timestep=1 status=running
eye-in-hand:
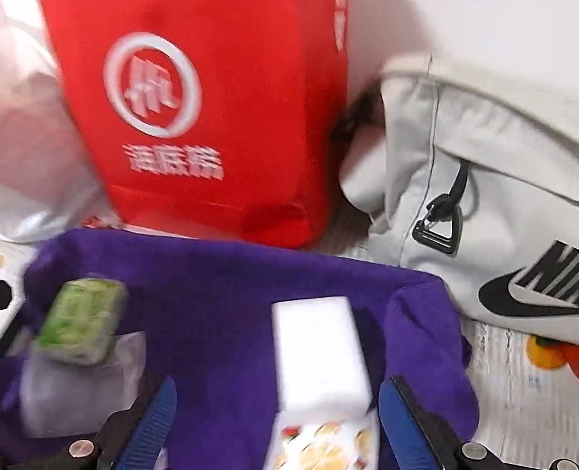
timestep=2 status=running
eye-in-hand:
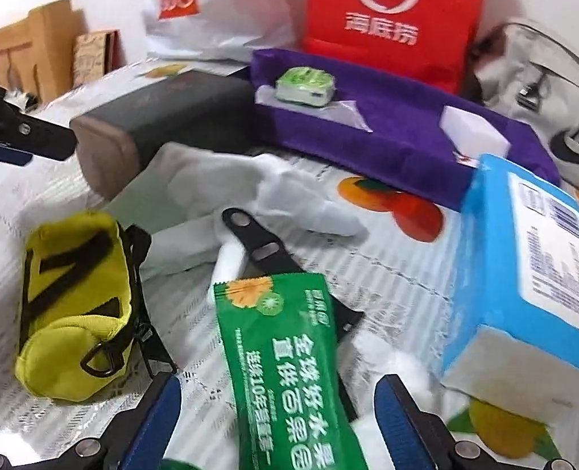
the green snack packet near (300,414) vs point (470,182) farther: Point (470,182).
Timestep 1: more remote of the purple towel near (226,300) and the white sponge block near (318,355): The purple towel.
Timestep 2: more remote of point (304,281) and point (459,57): Point (459,57).
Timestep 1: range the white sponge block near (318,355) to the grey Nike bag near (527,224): 16 cm.
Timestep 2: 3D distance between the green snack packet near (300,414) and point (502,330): 9 cm.
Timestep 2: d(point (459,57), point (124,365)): 47 cm.
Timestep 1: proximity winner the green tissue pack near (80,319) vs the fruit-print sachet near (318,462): The fruit-print sachet.
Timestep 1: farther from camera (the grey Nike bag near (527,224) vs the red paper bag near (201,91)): The red paper bag.
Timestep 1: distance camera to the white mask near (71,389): 20 cm.
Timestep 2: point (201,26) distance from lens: 43 cm.
